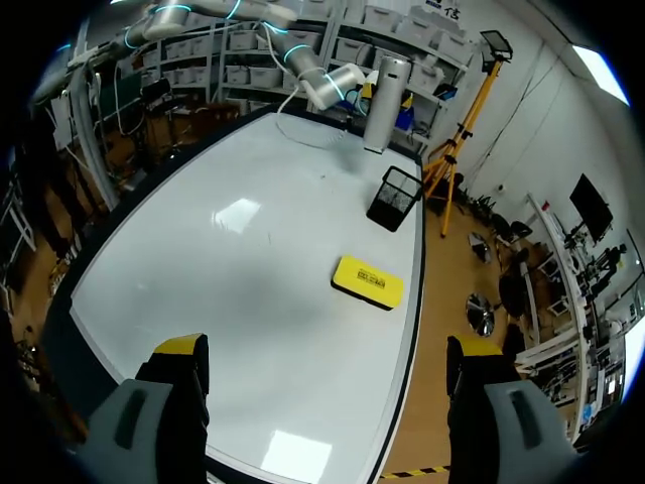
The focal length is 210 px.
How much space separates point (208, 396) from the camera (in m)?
0.185

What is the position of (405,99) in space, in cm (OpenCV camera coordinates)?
(13.4, -25.3, 28.3)

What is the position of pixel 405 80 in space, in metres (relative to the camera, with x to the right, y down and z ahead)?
(0.126, -0.270, 0.249)

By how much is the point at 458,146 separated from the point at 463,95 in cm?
80.7

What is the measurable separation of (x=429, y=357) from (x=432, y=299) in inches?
16.03

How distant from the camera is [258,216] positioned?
0.371 meters

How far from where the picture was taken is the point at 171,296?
9.72 inches

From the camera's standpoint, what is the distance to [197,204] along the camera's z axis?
35.5 cm

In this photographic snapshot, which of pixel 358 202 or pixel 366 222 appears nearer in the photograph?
pixel 366 222

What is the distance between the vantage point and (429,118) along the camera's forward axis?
176.7 centimetres

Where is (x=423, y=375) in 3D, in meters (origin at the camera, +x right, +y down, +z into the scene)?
(0.555, 0.744, 0.974)

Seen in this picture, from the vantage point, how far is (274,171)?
456 mm

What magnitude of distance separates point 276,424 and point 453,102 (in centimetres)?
259.3

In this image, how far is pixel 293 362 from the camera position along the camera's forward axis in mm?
244

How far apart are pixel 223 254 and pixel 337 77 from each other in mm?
481

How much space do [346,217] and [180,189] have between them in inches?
14.28

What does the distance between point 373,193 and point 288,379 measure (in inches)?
16.72

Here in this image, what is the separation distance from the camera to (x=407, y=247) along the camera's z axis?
1.345 feet

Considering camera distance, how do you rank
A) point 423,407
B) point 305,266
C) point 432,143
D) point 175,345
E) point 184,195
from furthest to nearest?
point 432,143 → point 423,407 → point 184,195 → point 305,266 → point 175,345

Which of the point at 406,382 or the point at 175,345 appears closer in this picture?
the point at 175,345

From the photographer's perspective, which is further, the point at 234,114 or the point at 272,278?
the point at 234,114

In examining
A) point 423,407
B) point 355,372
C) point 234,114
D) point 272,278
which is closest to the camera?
point 355,372

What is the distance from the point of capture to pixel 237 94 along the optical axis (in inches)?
73.36
